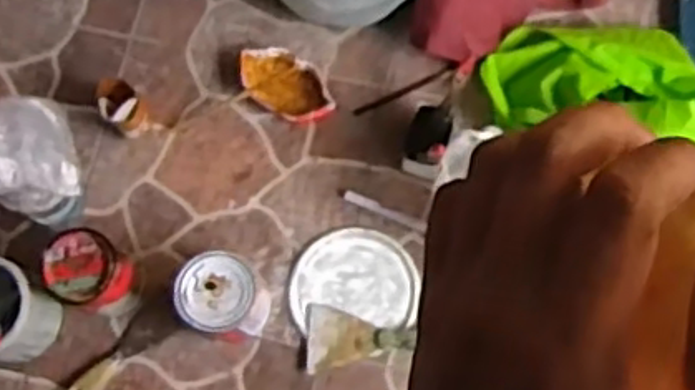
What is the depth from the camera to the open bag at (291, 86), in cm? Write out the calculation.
Edge pixels: (237, 56), (333, 113)
True size parallel to the image plane ≈ 16.7 cm
Size in pixels = sqrt((333 - 237)^2 + (113 - 56)^2) = 112 px
Focal length ≈ 930 px
Distance from the camera = focal length * true size / size in pixels = 930 * 16.7 / 112 = 138.7 cm
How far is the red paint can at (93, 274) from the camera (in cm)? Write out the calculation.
Edge pixels: (40, 269), (135, 269)
True size parallel to the image plane ≈ 13.1 cm
Size in pixels = 135 - 40 = 95 px
Distance from the camera = focal length * true size / size in pixels = 930 * 13.1 / 95 = 128.2 cm
